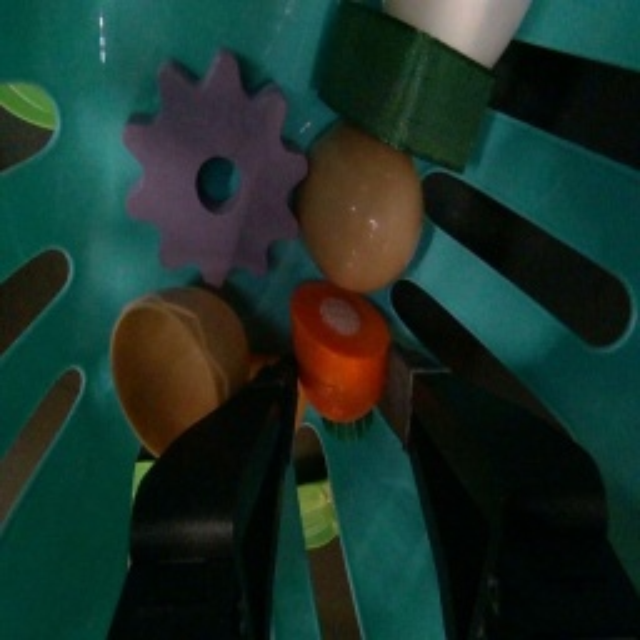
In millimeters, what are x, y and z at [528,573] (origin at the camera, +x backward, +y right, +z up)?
(-68, 36, -33)

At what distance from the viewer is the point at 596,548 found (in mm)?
70

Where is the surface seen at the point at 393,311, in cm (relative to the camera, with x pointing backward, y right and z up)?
(-14.8, 2.7, 0.2)

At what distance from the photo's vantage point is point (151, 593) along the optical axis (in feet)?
0.222

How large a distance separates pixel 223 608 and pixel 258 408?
0.130 ft

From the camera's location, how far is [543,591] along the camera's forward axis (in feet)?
0.216

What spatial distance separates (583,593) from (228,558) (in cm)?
6.1

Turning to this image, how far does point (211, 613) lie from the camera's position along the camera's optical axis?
0.065 m

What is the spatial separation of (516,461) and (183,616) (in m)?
0.064

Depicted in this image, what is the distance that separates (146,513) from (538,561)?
0.071 meters

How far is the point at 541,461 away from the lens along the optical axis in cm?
7.4

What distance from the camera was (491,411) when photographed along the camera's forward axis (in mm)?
92

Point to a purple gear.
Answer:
[211,171]

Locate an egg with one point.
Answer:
[363,211]

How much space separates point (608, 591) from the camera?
0.065 m

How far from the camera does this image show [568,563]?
6.9cm

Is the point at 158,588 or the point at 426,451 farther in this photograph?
the point at 426,451

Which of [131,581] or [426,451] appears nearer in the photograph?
[131,581]
